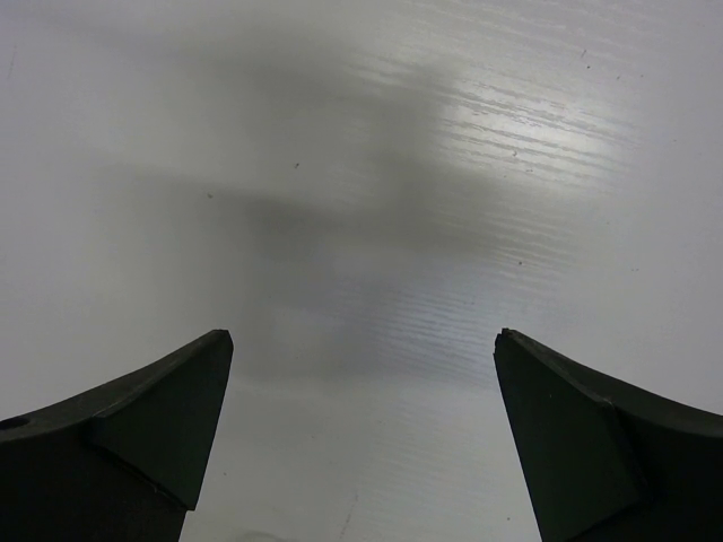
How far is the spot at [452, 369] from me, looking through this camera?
0.209 metres
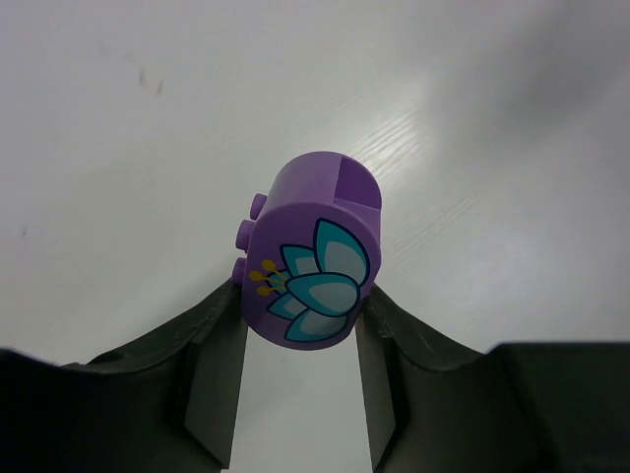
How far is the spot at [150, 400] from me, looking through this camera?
0.062 metres
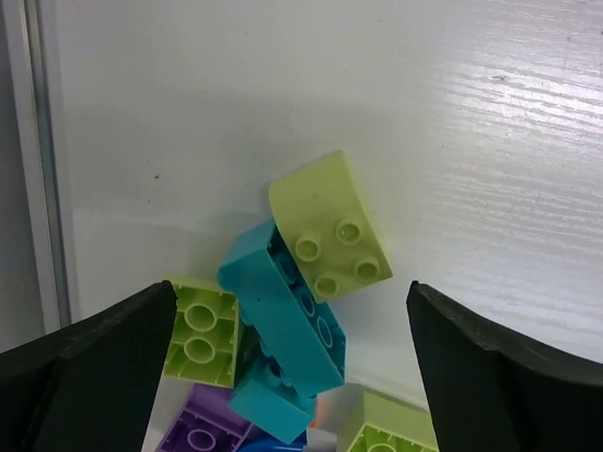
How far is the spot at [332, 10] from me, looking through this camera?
0.146 metres
